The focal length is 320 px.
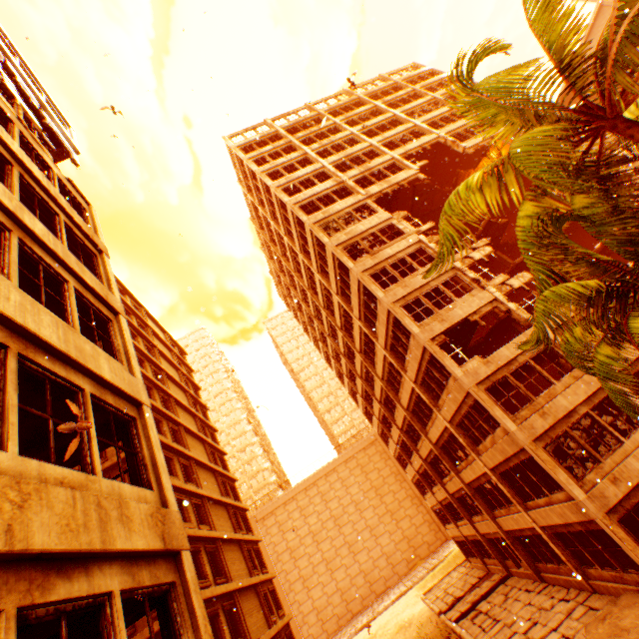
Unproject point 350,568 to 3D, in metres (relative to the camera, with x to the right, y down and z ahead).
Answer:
(4.62, 36.57, 46.91)

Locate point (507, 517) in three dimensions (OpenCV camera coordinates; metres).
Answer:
(10.62, 11.19, 18.03)

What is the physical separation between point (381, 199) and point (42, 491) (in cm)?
2615

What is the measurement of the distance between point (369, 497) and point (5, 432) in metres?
56.9

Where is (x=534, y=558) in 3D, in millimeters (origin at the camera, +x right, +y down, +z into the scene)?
(12490, 13881, 18547)

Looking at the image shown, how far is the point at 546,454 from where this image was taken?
42.4 ft

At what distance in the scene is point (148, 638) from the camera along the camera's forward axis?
49.4 ft

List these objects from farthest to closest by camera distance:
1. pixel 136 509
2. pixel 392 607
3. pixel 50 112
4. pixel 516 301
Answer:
pixel 392 607 → pixel 516 301 → pixel 50 112 → pixel 136 509

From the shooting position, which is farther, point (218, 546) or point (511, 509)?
point (218, 546)

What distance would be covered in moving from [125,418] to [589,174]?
9.93 meters

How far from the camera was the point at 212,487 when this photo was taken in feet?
85.5

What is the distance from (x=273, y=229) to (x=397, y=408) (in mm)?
21333

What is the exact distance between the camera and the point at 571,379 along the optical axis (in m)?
14.5

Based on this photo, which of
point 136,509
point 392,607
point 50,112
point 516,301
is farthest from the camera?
point 392,607

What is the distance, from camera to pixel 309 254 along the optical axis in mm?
29594

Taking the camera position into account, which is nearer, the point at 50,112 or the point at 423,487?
the point at 50,112

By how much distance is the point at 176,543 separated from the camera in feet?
17.1

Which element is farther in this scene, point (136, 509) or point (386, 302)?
point (386, 302)

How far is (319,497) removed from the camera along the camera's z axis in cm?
5272

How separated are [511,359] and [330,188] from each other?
59.2 feet

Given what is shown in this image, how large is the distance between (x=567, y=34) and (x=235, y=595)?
89.5ft

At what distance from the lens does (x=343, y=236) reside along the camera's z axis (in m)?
21.8

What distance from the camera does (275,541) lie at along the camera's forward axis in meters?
50.0
